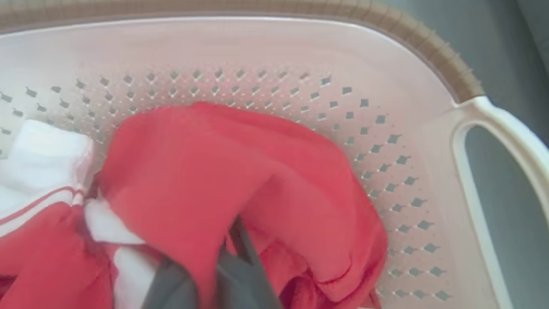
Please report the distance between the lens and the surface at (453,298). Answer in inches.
7.1 in
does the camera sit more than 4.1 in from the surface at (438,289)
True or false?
true
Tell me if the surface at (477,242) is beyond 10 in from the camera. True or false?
false
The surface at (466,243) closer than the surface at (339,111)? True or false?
true
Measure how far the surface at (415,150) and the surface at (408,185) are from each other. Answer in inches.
0.7 in
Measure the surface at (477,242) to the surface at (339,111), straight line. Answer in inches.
3.7 in
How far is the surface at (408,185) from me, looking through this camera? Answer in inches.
7.9 in
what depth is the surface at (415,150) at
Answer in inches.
7.7 in
